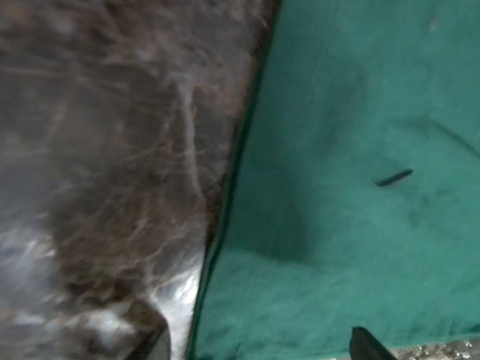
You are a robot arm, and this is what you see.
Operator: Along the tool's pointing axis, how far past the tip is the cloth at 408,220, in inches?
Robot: Around 1.8 inches to go.
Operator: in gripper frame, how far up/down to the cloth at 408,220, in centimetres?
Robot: The gripper should go 2.4 centimetres up.
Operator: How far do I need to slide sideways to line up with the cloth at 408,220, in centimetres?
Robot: 8.2 centimetres right.
